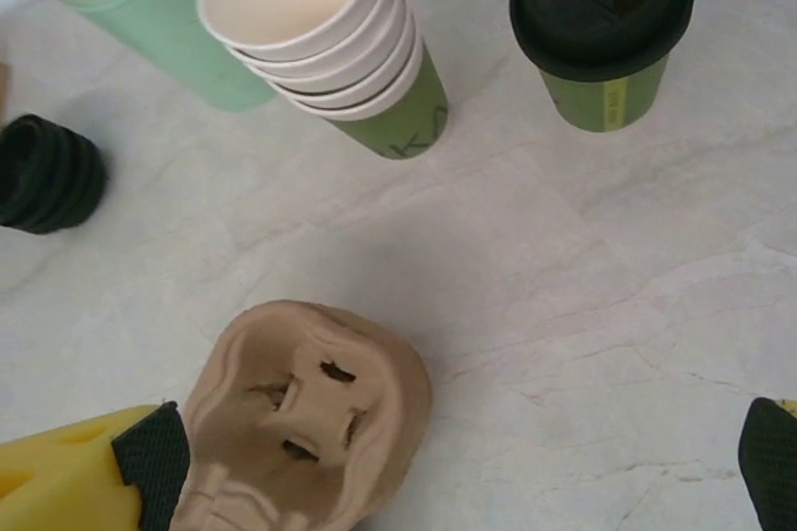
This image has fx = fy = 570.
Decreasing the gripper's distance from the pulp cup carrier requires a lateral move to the left.
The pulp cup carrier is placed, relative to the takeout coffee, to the left in this shot.
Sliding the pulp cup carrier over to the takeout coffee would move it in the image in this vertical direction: up.
